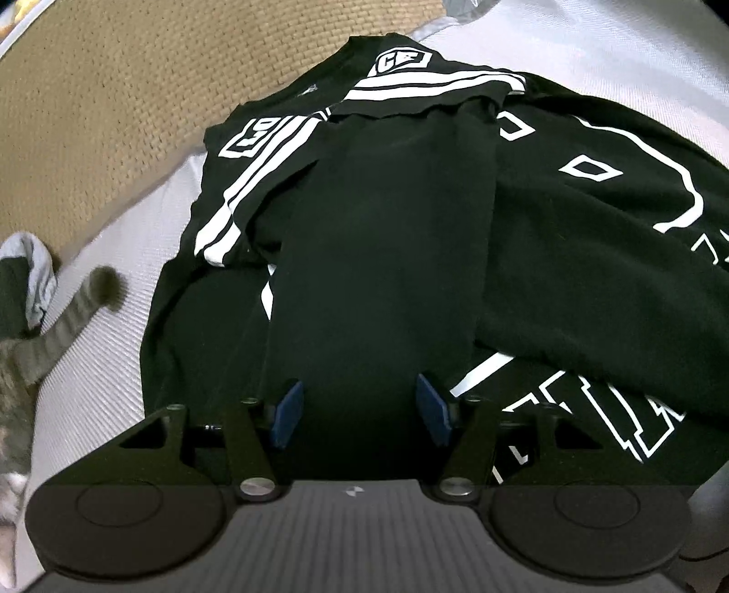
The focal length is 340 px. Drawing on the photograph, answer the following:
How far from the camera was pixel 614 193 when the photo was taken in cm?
14.9

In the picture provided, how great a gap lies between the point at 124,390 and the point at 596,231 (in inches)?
12.47

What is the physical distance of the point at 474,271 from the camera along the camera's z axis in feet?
0.49

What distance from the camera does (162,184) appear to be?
1.172ft

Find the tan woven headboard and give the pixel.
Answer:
[100, 100]

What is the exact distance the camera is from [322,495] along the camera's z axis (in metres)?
0.06

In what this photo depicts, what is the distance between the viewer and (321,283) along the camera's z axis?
16.7 centimetres

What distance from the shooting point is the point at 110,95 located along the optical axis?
0.29m

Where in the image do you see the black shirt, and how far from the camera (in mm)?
(387, 255), 165 mm

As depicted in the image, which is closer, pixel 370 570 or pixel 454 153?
pixel 370 570

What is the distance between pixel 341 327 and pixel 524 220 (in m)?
0.11

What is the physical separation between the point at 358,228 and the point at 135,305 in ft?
0.70

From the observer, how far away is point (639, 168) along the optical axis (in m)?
0.15

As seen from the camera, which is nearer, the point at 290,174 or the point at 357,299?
the point at 357,299

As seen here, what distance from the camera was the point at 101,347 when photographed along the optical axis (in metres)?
0.23

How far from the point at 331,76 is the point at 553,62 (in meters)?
0.27

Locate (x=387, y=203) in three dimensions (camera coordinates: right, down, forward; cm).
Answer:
(1.1, -5.5, 18.2)

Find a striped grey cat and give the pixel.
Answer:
(41, 337)

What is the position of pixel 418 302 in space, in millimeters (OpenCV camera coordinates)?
(23, -1, 152)

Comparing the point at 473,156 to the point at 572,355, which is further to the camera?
the point at 473,156
